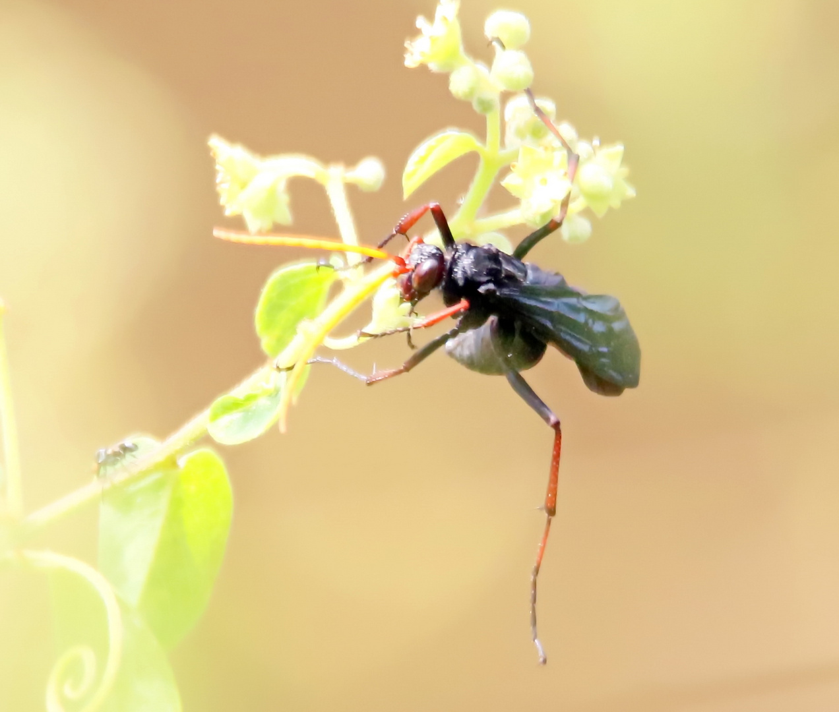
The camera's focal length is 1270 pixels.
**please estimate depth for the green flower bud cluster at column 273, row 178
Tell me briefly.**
About 8.9 cm from the camera.

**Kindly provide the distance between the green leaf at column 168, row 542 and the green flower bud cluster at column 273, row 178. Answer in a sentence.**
I get 2.9 cm.

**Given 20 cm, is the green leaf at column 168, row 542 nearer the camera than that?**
yes

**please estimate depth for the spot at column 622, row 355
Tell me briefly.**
About 10.9 cm from the camera.

